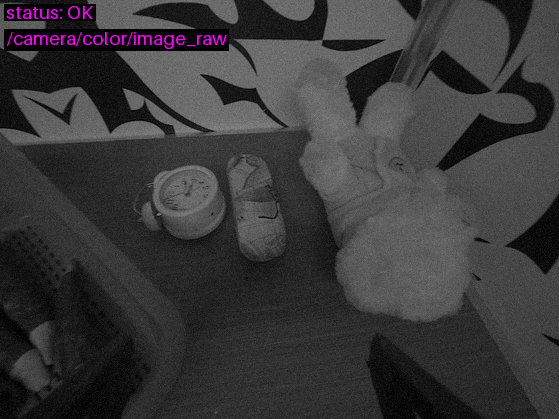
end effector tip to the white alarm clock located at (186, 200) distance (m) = 0.225
